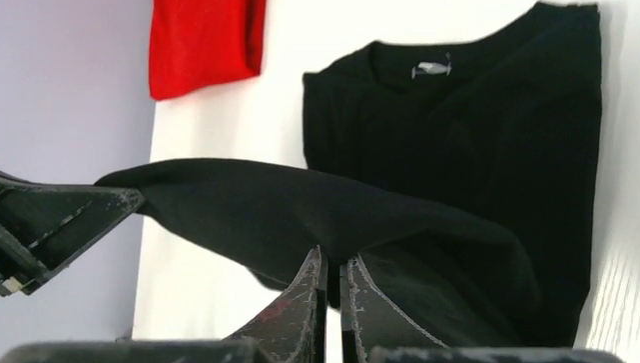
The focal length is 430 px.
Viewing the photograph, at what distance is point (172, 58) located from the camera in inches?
25.93

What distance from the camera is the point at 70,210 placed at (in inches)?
12.24

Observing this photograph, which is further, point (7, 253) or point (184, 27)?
point (184, 27)

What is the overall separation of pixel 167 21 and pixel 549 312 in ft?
2.119

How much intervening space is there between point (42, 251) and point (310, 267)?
26.2 centimetres

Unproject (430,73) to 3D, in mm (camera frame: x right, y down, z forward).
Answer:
(91, -88, 352)

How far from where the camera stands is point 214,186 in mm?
244

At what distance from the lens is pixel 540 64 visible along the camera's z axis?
282 mm

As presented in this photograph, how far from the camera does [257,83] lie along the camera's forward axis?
1.777 feet

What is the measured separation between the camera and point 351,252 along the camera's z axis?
0.138 meters

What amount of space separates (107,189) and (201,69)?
0.310 m

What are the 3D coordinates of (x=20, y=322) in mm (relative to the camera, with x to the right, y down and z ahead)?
(-492, 233, 729)

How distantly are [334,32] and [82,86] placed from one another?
0.504 m

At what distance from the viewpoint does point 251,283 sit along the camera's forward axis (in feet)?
1.710

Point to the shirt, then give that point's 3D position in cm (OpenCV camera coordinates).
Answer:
(484,146), at (12.1, -2.5, 30.9)

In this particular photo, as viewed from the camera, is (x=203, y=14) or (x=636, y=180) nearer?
(x=636, y=180)

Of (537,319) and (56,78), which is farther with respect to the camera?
(56,78)

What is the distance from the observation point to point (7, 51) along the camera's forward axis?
2.203ft
